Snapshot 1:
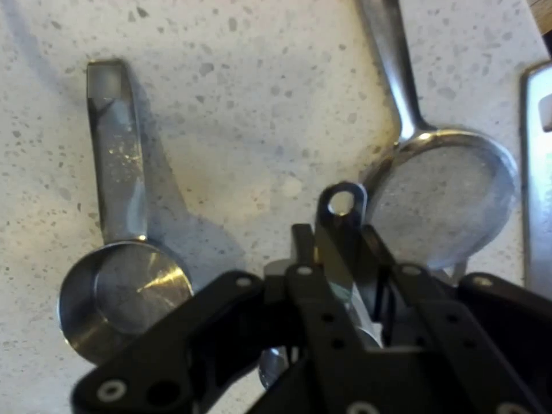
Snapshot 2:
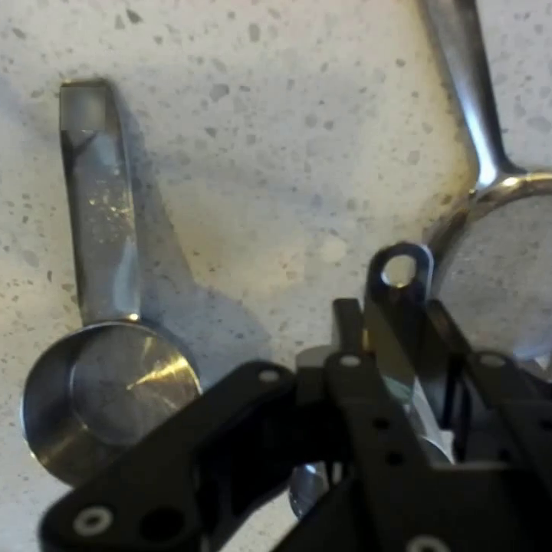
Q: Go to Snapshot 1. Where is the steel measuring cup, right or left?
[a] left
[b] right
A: [a] left
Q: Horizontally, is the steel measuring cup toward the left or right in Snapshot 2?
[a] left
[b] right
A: [a] left
